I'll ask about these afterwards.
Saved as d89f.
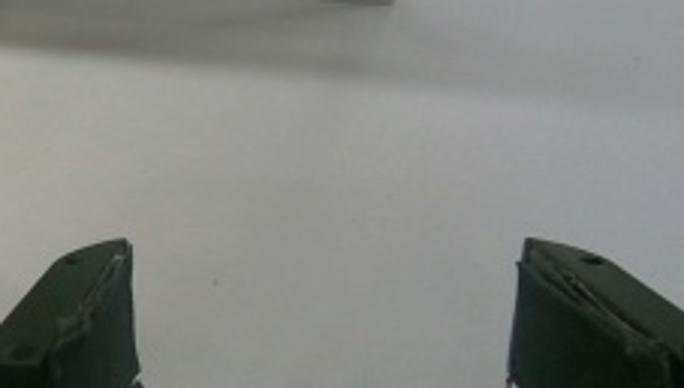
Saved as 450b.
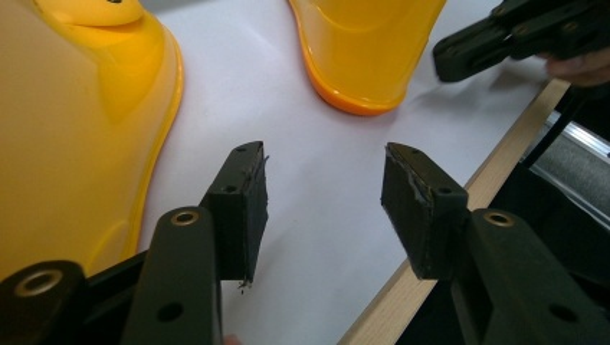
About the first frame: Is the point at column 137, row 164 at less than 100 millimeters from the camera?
no
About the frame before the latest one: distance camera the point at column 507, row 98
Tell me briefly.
Looks like 189 millimeters.
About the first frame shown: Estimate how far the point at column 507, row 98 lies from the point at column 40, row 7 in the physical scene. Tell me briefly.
Best guess: 165 millimeters.
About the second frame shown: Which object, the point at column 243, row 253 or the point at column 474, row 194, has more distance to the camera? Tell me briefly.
I'd go with the point at column 474, row 194.
